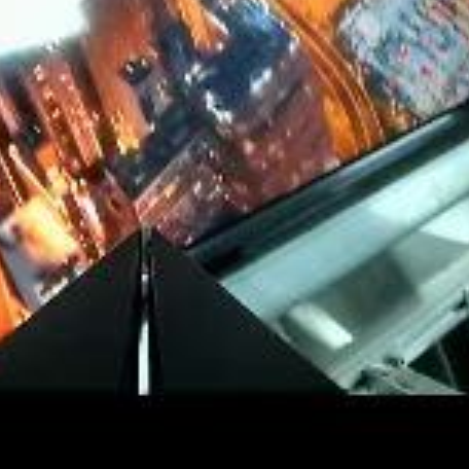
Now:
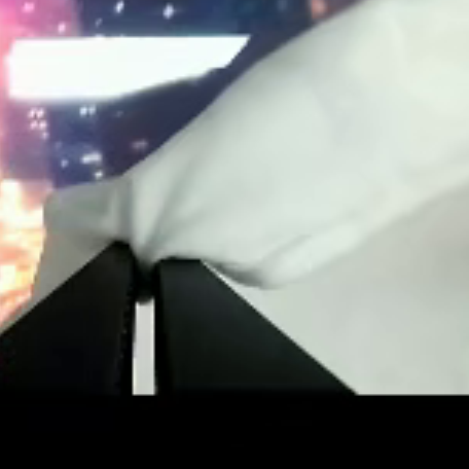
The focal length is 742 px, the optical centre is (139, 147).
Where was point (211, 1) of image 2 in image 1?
out of view
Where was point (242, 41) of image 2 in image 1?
out of view
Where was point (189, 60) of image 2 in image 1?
out of view
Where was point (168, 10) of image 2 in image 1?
out of view
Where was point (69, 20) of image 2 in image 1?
out of view
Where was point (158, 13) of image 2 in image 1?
out of view
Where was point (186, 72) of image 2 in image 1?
out of view
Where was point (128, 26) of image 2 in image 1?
out of view
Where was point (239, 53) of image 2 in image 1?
out of view
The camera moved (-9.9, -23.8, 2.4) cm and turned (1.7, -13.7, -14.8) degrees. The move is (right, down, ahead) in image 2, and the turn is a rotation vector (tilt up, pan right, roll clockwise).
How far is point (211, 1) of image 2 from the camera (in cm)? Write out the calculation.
Same point in image 1: out of view, so can't triangulate
Depth by eye ≈ 39.7 cm
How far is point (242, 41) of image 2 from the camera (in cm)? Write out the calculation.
Same point in image 1: out of view, so can't triangulate
Depth by eye ≈ 40.0 cm
